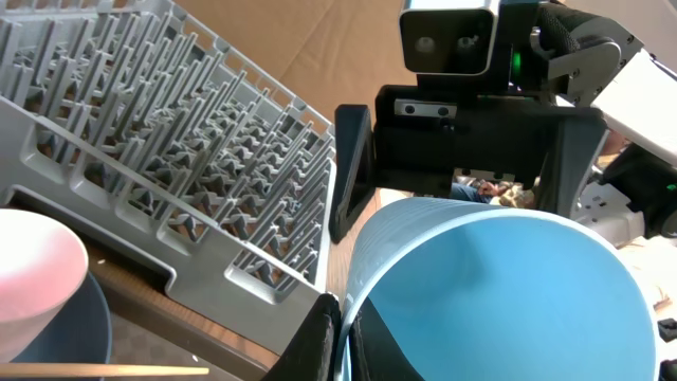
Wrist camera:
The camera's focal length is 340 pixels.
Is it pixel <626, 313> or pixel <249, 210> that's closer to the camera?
pixel <626, 313>

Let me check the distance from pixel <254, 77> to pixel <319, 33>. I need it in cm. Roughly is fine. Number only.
22

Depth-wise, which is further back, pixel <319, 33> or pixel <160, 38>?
pixel <319, 33>

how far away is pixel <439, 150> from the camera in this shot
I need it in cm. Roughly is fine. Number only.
21

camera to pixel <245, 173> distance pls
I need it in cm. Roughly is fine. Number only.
54

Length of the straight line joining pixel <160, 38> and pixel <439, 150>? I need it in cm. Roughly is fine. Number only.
64

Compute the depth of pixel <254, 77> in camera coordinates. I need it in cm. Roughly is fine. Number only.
72

